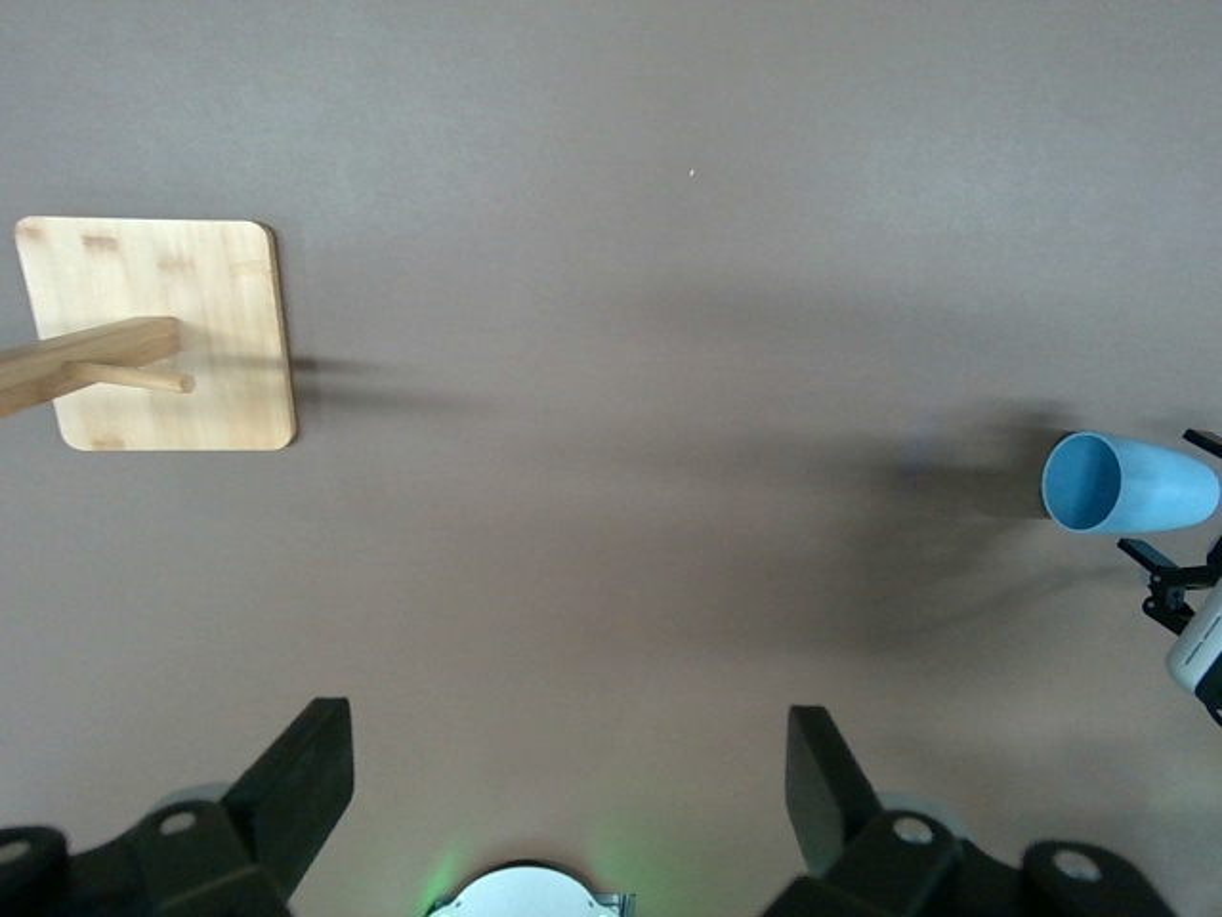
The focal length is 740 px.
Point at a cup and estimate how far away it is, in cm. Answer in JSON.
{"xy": [1117, 486], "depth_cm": 57.8}
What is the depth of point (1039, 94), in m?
0.517
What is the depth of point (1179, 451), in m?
0.587
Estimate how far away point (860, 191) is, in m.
0.528
